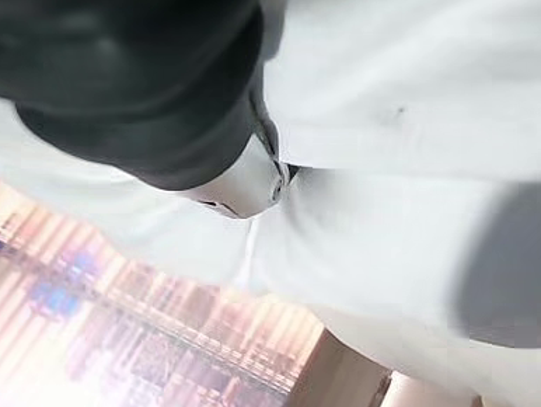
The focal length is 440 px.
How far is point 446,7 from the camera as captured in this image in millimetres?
65

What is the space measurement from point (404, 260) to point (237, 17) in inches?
3.42

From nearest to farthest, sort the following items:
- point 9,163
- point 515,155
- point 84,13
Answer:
point 84,13 → point 515,155 → point 9,163

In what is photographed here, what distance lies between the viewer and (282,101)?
0.085 metres

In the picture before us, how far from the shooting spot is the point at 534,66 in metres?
0.069

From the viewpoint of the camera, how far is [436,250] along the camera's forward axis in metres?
0.117

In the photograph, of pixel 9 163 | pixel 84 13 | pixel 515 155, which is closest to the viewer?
pixel 84 13

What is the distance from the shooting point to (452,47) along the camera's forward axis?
7.0cm

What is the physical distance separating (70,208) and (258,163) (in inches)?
3.33

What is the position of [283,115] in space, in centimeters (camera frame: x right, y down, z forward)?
(0.3, -1.7, 8.7)

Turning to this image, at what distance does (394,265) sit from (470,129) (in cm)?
6.0

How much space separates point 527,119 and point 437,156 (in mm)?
16

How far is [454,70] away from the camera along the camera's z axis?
7.2 centimetres

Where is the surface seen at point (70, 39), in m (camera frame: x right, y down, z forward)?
(-0.026, -0.021, 0.059)

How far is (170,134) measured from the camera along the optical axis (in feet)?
0.243

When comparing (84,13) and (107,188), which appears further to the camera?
(107,188)

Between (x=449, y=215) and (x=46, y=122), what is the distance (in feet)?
0.286

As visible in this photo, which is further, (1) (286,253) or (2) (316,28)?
(1) (286,253)

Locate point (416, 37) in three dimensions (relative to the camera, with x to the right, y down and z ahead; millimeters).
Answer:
(23, -27, 70)

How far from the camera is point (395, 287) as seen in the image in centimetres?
13.8

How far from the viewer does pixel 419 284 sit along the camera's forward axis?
0.131 meters

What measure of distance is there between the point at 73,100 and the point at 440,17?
2.20 inches
